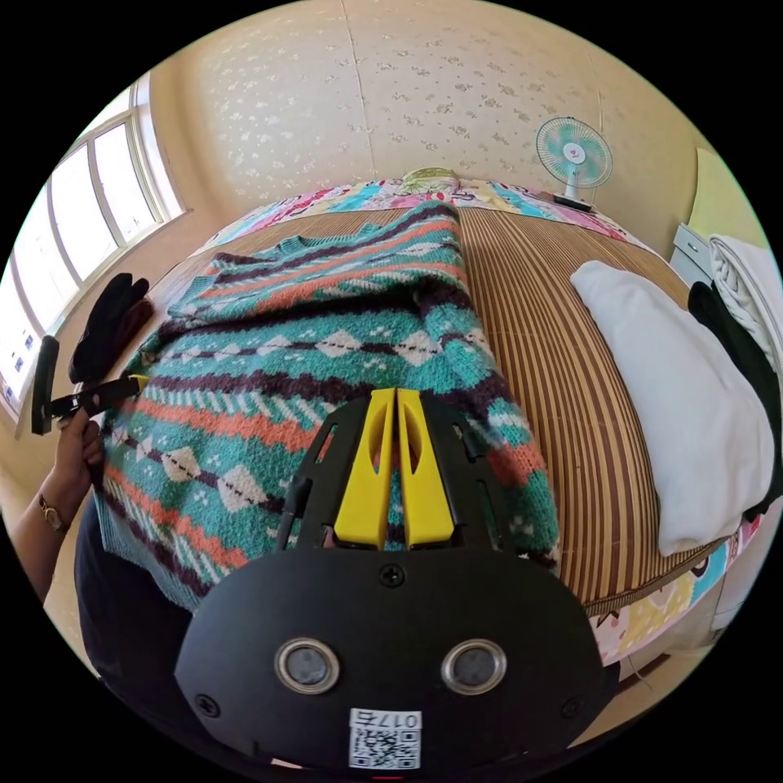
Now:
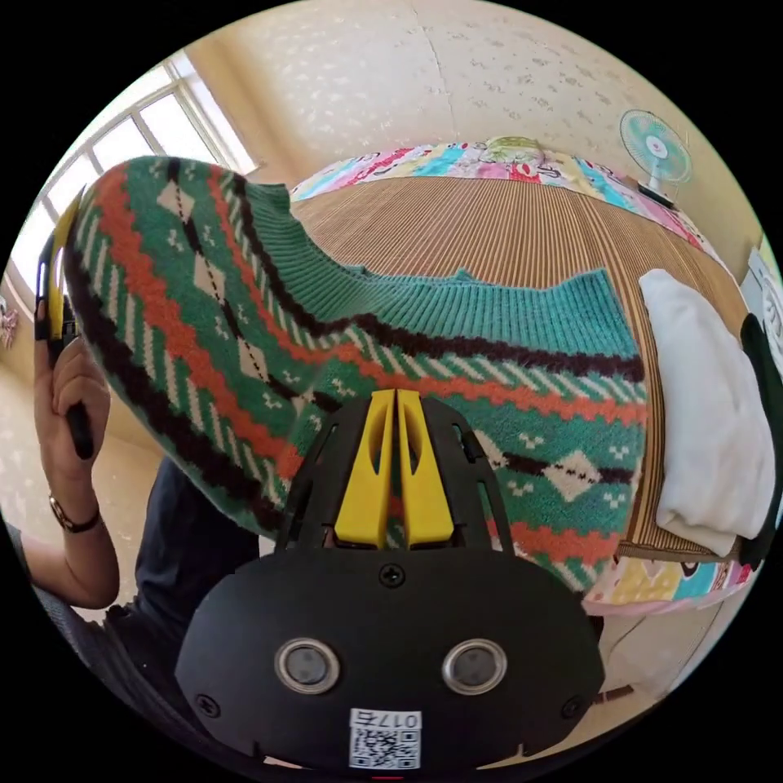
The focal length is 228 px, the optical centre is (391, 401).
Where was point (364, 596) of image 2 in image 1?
on the gripper
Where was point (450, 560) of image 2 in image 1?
on the gripper
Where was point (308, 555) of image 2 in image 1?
on the gripper
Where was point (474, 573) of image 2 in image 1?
on the gripper
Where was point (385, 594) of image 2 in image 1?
on the gripper
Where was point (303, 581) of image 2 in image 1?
on the gripper
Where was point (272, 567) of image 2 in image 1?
on the gripper
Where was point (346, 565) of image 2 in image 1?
on the gripper
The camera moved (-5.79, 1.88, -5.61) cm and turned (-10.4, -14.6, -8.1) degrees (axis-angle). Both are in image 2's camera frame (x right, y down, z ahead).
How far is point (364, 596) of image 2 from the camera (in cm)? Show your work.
Match in image 1: it moves with the camera, so can't triangulate
Depth by eye ≈ 4.0 cm
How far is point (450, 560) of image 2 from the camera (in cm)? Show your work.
Match in image 1: it moves with the camera, so can't triangulate
Depth by eye ≈ 4.7 cm
